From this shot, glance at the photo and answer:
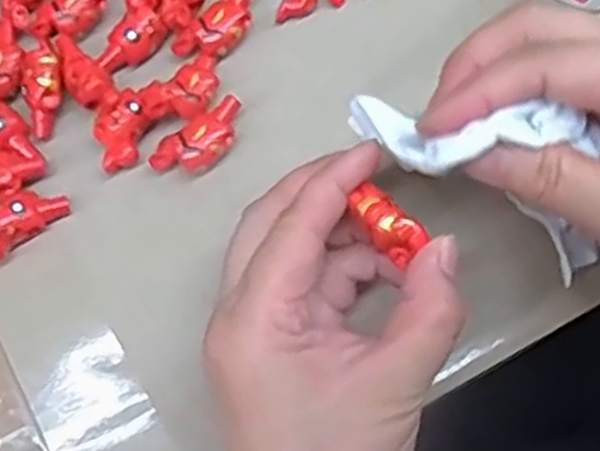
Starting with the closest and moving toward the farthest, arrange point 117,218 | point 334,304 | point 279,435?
point 279,435, point 334,304, point 117,218

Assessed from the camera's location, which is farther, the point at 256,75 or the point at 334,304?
the point at 256,75

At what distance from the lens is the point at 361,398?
0.241 meters

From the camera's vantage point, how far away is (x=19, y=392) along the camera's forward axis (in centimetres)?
29.6

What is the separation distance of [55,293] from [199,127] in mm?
79

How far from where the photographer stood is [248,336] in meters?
0.237

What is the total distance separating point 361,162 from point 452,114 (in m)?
0.034

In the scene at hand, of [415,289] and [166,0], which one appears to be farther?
[166,0]

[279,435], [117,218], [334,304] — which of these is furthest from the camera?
[117,218]

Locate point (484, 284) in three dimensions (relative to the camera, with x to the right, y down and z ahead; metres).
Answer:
(0.068, 0.022, 0.303)

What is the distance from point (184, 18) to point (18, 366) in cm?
14.1

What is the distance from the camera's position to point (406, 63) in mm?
324

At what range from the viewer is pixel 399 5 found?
13.02 inches

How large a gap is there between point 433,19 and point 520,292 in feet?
0.373

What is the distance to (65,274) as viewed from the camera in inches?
11.88

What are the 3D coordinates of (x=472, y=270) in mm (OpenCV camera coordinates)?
(64, 17, 304)

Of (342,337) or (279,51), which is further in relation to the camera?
(279,51)

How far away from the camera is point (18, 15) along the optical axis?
1.053 ft

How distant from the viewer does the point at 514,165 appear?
24.6 centimetres

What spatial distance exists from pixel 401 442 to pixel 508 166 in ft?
0.290

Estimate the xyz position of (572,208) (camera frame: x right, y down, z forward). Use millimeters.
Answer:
(81, -5, 242)

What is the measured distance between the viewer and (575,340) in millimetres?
355

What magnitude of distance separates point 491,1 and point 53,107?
177 mm
